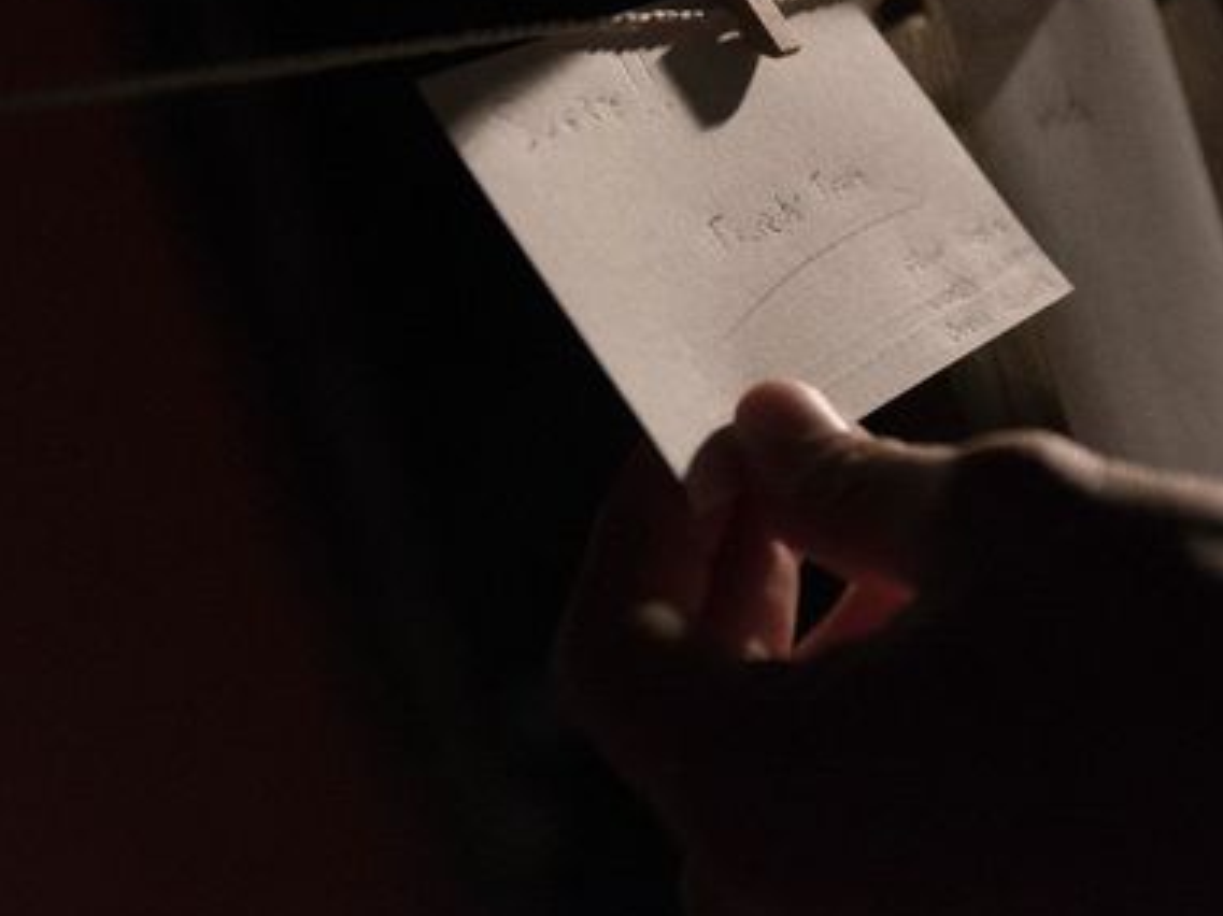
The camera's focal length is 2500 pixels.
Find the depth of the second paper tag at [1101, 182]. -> 51.3cm
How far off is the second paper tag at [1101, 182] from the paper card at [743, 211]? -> 10.4cm
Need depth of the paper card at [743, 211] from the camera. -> 44.0cm
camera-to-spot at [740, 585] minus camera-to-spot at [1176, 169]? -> -10.5cm
